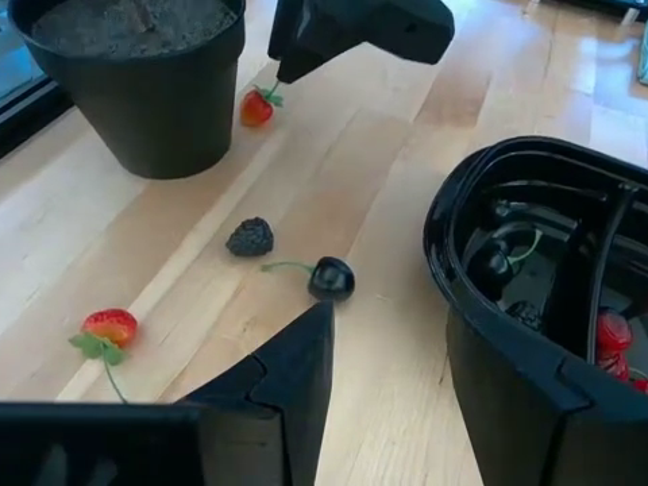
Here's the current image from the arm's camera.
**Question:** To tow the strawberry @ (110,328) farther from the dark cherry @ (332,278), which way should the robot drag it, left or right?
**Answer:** left

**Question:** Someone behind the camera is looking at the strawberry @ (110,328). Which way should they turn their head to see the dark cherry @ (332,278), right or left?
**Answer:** right

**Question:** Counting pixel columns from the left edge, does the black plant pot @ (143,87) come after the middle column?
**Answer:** no

